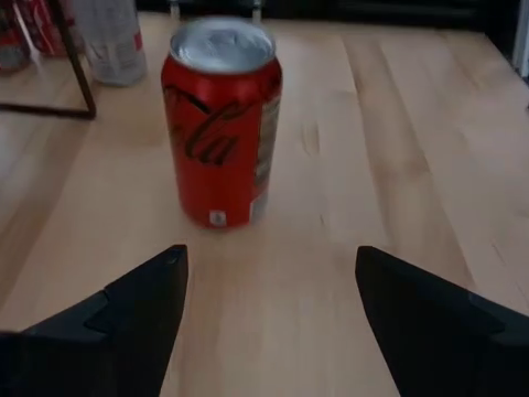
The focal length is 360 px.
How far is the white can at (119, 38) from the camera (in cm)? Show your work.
Actual size ≈ 5.1 cm
Edge pixels: (85, 45), (140, 35)
Apparent size = √((140 - 85)² + (45 - 35)²) = 56 px
Depth = focal length × actual size / apparent size = 360 × 5.1 / 56 = 32.8 cm
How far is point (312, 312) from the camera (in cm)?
21.7
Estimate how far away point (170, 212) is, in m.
0.262
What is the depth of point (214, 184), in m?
0.214
